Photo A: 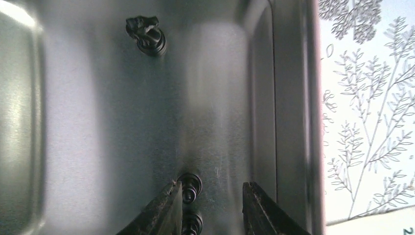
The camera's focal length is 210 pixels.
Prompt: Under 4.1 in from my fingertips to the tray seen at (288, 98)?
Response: yes

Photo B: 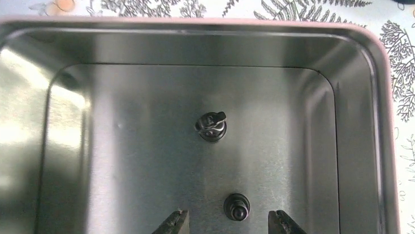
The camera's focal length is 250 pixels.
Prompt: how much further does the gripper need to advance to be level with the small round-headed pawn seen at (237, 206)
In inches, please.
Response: 1.6

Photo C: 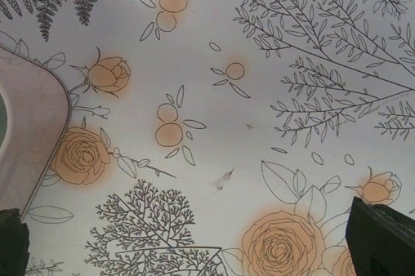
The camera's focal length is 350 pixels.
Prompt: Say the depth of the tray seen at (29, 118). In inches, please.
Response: 4.5

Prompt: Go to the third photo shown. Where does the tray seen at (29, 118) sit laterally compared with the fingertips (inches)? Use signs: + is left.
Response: +2.1

